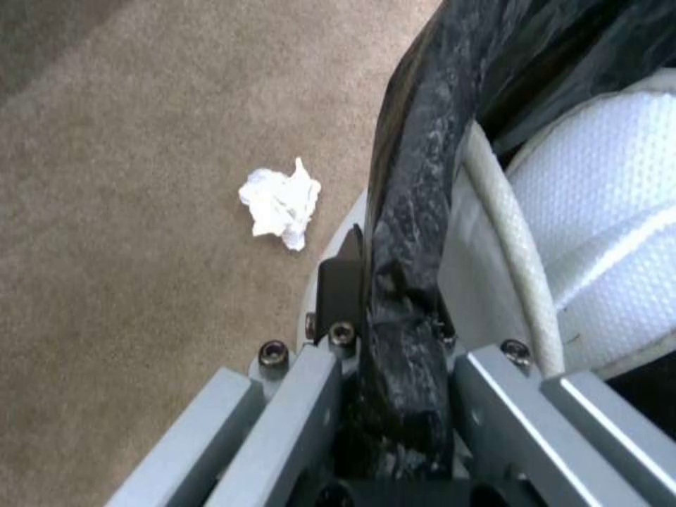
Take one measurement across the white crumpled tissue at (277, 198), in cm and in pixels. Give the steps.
Real span ≈ 9.6 cm
Edge pixels: (239, 188), (314, 209)
Span in the image = √((314 - 239)² + (209 - 188)²) = 78 px
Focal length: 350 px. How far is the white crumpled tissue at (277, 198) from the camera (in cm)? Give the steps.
Distance = focal length · real span / span in the image = 350 · 9.6 / 78 = 43.1 cm
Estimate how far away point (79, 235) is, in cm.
38.6
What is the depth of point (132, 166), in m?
0.42
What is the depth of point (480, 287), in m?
0.14
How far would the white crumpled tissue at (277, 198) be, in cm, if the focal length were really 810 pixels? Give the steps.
Distance = focal length · real span / span in the image = 810 · 9.6 / 78 = 99.7 cm
